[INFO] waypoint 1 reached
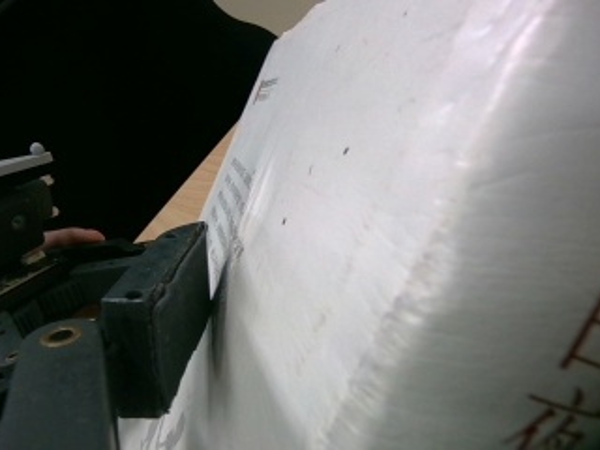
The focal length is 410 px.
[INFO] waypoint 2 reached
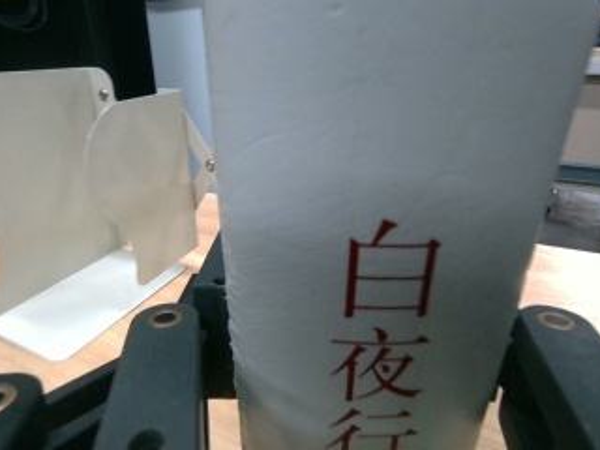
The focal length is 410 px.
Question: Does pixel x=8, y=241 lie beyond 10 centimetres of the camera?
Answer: yep

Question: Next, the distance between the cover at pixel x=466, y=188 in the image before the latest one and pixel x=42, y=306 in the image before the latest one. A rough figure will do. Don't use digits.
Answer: twenty-one centimetres

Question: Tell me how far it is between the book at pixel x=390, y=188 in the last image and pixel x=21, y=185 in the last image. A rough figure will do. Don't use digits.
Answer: thirty-four centimetres

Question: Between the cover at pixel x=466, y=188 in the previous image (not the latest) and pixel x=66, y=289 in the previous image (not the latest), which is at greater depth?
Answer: pixel x=66, y=289 in the previous image (not the latest)

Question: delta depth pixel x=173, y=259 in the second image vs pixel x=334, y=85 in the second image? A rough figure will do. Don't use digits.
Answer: thirty-one centimetres

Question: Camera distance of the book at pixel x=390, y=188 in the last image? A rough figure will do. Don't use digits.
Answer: five centimetres

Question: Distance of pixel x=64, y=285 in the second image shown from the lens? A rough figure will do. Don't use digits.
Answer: thirty-four centimetres

